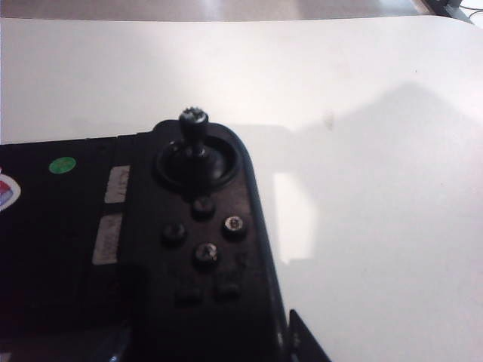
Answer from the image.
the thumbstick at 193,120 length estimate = 0.7 in
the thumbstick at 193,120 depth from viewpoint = 4.2 in
